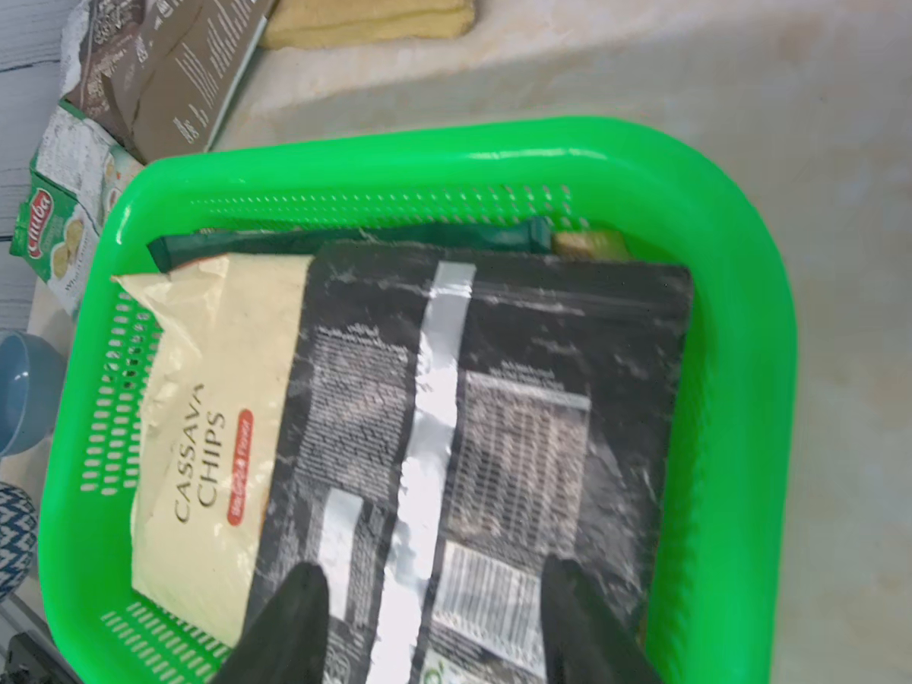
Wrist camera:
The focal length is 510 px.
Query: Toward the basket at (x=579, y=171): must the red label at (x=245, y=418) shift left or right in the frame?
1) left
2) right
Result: 2
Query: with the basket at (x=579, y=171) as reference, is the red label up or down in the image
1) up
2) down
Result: 2
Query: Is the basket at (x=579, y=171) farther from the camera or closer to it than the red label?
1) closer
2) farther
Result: 1
